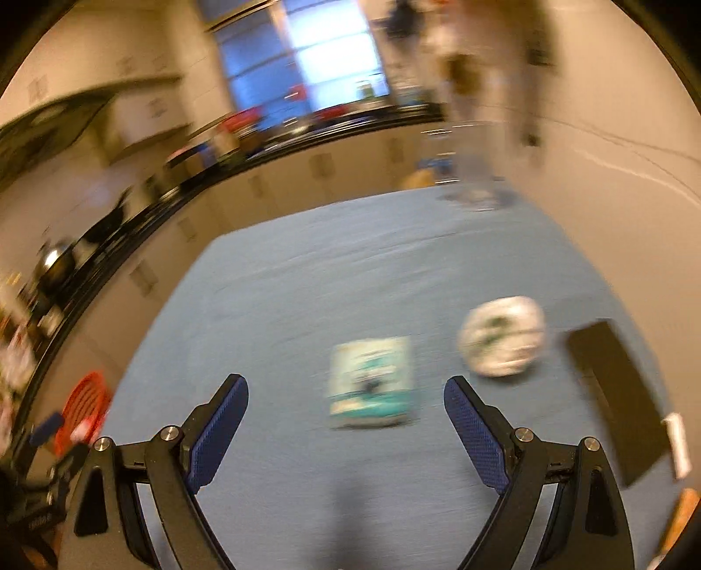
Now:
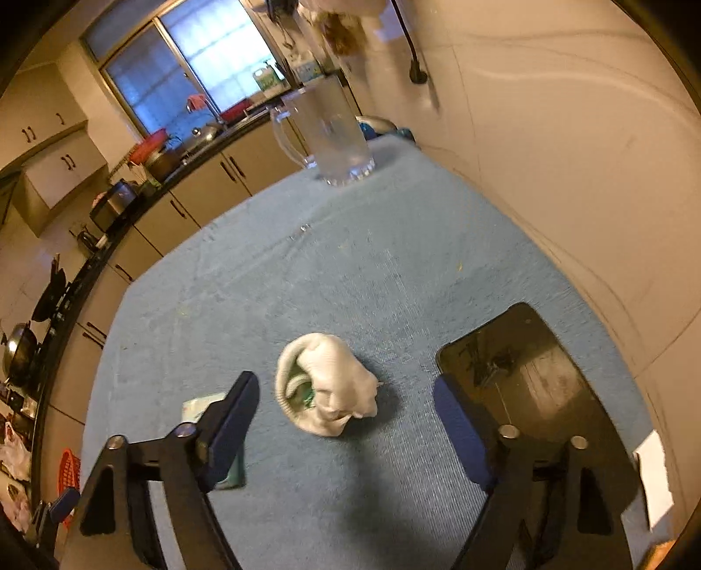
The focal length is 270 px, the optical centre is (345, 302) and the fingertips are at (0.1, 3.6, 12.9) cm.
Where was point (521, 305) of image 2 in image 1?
[604, 319]
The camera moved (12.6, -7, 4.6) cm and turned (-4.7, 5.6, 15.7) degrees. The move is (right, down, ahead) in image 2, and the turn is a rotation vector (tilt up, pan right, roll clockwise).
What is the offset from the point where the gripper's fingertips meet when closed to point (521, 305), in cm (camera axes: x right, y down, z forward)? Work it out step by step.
Match in image 1: (604, 319)
Lens distortion: too large to triangulate
Depth: about 15.5 cm
Right of the camera: about 12.0 cm
Down from the camera: about 0.2 cm
From the fingertips = (right, down, depth) - fingertips = (12.0, 0.2, 15.5) - (0.1, 3.6, 12.9) = (11.9, -3.4, 2.6) cm
Would the fingertips close on that exact spot? no
